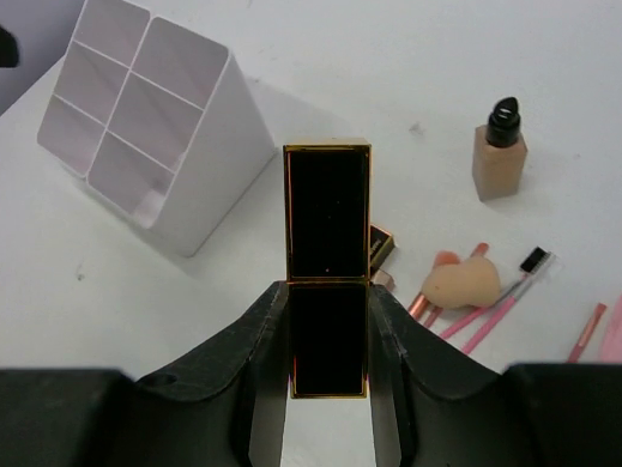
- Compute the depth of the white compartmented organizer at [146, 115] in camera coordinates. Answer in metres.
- It's about 0.433 metres away.
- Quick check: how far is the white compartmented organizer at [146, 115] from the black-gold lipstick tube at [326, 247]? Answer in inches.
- Roughly 14.2 inches in a straight line.
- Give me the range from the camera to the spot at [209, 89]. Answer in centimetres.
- It's roughly 44.2 centimetres from the lens.
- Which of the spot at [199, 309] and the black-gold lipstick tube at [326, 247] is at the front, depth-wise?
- The black-gold lipstick tube at [326, 247] is nearer the lens.
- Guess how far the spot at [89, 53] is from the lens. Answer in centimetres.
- Somewhere near 43.9 centimetres.
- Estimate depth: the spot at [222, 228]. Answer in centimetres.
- I'd estimate 45.0 centimetres.
